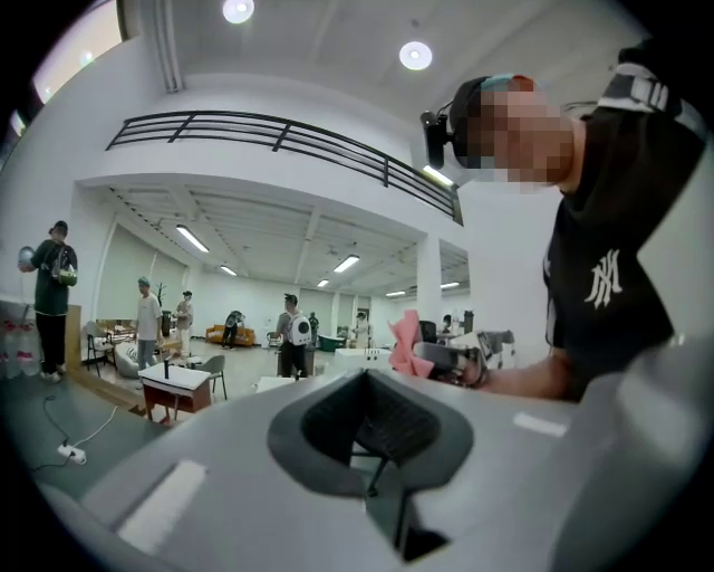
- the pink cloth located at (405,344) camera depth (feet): 0.7
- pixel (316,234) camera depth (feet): 9.7
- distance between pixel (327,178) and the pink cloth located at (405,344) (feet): 6.5
